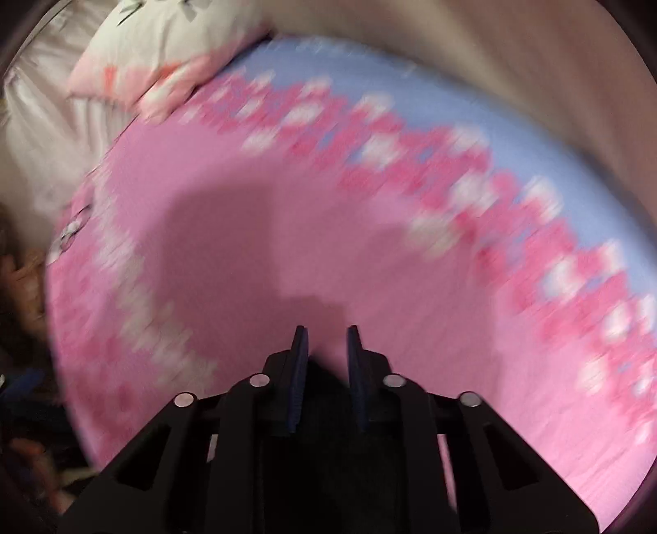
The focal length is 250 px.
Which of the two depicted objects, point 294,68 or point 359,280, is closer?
point 359,280

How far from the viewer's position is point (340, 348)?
0.154 meters

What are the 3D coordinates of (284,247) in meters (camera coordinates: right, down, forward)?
(-0.031, -0.014, 0.187)

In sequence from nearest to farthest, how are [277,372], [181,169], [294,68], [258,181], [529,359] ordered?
[277,372] < [529,359] < [258,181] < [181,169] < [294,68]

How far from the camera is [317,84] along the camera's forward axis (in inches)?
10.76

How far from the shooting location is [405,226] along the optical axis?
17.8 centimetres

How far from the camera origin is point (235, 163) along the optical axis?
23.4 centimetres

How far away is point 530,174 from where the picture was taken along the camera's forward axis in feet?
0.571

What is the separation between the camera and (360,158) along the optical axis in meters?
0.209

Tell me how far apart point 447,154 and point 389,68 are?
7.63 inches

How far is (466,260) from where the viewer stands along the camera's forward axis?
0.161 meters

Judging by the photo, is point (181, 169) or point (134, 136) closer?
point (181, 169)

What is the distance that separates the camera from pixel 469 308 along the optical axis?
0.487 feet

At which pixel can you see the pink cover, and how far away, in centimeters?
(369, 267), 17.1 centimeters

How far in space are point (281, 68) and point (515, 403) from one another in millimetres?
497

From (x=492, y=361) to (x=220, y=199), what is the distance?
25.8cm

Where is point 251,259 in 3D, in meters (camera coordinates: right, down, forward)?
(-0.056, -0.006, 0.188)

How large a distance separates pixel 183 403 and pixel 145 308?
17.3 cm
